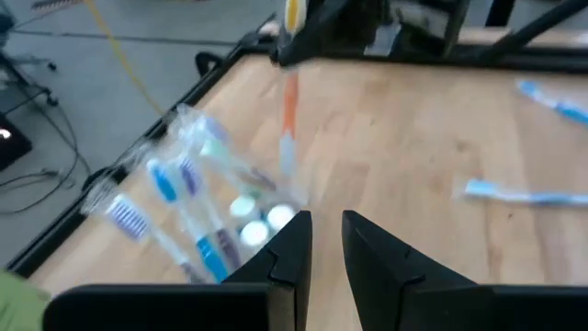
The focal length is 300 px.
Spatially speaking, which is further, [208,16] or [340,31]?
[208,16]

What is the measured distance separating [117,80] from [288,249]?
3053 millimetres

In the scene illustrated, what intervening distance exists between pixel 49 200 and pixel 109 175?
1672 millimetres

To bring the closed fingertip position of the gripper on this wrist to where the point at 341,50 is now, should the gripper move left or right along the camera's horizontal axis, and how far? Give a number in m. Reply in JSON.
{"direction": "right", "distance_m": 0.025}

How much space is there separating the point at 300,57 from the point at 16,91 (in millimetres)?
3168

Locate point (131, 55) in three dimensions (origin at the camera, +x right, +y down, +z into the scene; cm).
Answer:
(-161.1, -110.5, 289.0)

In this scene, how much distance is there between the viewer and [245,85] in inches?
23.37

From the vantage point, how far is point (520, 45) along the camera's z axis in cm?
50.2

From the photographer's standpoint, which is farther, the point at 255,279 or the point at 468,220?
the point at 468,220

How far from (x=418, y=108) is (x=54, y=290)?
54.8cm

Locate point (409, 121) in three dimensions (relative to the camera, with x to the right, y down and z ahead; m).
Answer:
(0.175, -0.073, 0.462)

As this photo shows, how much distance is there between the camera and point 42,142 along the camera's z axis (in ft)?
6.781

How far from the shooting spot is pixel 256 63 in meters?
0.651

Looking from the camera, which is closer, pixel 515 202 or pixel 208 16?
pixel 515 202

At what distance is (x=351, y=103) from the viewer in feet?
1.680

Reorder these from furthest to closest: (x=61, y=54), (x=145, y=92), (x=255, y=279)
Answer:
(x=61, y=54) → (x=145, y=92) → (x=255, y=279)

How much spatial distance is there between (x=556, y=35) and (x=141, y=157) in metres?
0.795

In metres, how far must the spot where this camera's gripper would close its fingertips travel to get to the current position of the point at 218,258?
0.140

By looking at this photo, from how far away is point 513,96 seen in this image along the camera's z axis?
477 mm

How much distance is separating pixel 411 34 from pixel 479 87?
14.48 inches

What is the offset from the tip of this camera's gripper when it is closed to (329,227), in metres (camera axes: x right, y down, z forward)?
(0.028, 0.050, 0.239)

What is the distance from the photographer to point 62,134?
2093mm

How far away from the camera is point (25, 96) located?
2320 millimetres

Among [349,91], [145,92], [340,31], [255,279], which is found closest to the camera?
[255,279]

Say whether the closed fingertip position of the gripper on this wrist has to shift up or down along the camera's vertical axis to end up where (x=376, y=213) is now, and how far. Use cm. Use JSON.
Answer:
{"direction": "down", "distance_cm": 3.5}

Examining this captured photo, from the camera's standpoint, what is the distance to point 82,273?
0.343m

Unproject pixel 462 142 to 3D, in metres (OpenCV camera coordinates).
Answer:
(0.235, -0.037, 0.419)
